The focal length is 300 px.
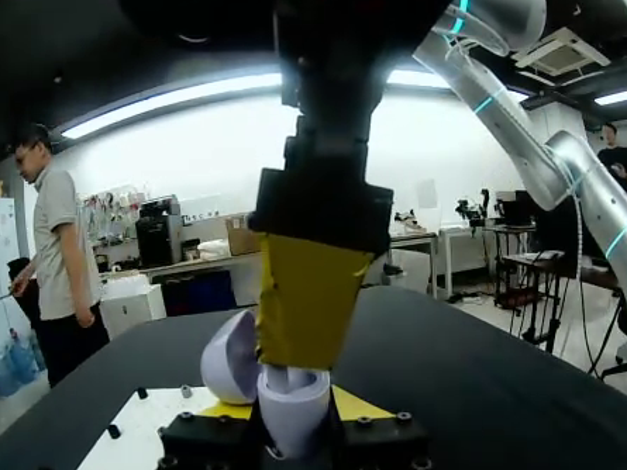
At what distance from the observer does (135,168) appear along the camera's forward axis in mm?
2926

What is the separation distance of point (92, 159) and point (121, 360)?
365.3 centimetres

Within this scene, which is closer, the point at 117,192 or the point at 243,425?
the point at 243,425

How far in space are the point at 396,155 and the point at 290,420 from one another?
3.333 metres

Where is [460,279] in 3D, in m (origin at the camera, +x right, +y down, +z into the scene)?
(1.777, 0.485, 3.265)

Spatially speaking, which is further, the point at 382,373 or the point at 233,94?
the point at 233,94

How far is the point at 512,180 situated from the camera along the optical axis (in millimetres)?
3269

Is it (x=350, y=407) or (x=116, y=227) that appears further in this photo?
(x=116, y=227)

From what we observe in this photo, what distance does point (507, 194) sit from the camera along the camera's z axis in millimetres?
3085

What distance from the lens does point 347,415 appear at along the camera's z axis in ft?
0.268

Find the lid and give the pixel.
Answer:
(230, 355)

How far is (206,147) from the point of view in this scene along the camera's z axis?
3.008 m

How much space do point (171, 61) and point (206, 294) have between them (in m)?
2.456

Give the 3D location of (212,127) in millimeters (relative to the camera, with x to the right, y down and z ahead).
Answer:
(-1095, -1226, 3022)

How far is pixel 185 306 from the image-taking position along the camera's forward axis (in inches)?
101.98

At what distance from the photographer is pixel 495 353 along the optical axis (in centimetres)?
29.9

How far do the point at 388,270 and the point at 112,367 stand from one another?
2.940 metres

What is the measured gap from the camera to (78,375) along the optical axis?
33.5 cm
